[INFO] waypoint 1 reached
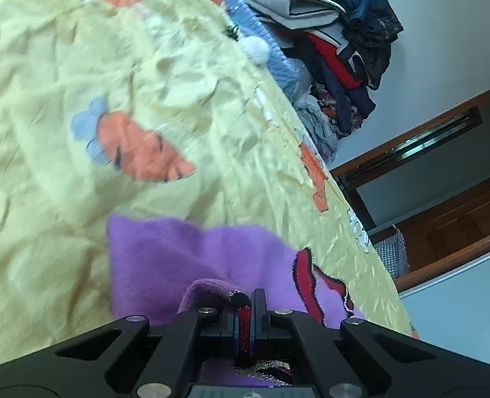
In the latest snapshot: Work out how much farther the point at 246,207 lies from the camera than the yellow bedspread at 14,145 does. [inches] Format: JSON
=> {"result_in": 6.4}
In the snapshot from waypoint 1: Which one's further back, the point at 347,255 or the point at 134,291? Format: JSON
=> {"result": "point at 347,255"}
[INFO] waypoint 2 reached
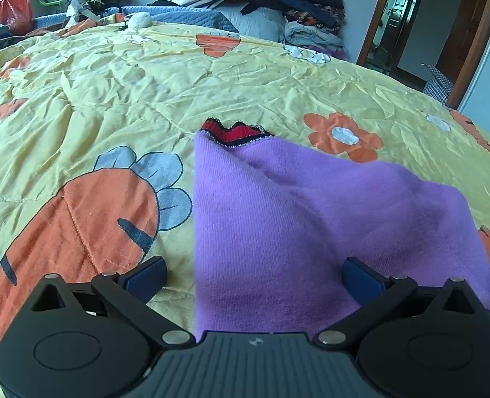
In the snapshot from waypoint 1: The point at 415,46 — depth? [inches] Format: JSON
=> {"result_in": 73.4}
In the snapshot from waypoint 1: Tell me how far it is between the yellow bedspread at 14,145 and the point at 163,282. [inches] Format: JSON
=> {"result_in": 3.9}
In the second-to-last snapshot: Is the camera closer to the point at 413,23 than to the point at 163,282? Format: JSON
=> {"result": false}
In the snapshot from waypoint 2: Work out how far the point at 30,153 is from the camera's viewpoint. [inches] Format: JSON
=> {"result_in": 7.3}
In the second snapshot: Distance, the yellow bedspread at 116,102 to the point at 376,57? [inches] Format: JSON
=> {"result_in": 152.9}
